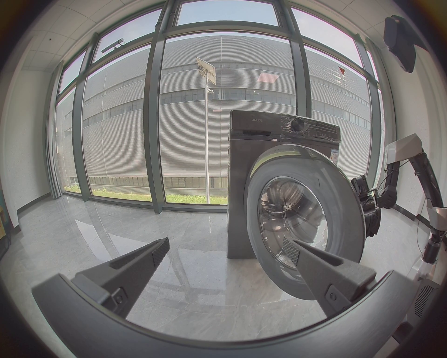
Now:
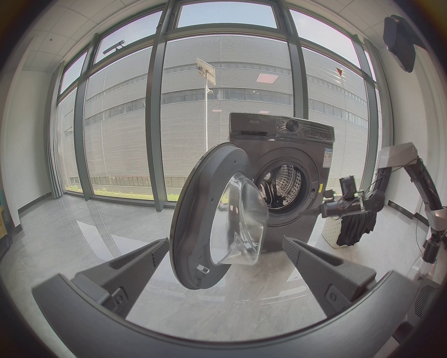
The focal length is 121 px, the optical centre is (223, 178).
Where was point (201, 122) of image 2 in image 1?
[201, 122]
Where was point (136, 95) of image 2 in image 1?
[136, 95]
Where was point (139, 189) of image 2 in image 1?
[139, 189]
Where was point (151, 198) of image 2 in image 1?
[150, 199]
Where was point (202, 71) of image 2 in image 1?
[203, 71]
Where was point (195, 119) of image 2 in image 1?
[196, 119]
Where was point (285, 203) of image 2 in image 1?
[289, 206]
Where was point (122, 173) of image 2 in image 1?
[121, 174]
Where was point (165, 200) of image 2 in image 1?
[163, 201]
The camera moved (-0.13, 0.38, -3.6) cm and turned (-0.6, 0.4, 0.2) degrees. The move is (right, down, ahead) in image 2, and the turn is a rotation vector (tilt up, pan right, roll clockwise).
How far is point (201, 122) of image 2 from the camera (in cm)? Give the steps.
Same point in image 1: (201, 122)
Lens distortion: small
With the camera's turn undone = (201, 122) rotated by (0.6, -0.4, -0.2) degrees = (200, 120)
Parallax in y = 120 - 122 = -2 px, too small to triangulate
Estimated depth ~ 111.7 cm
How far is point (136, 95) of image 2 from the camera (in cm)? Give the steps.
Same point in image 1: (136, 95)
Lens distortion: too large to triangulate
Estimated depth ~ 100.8 cm
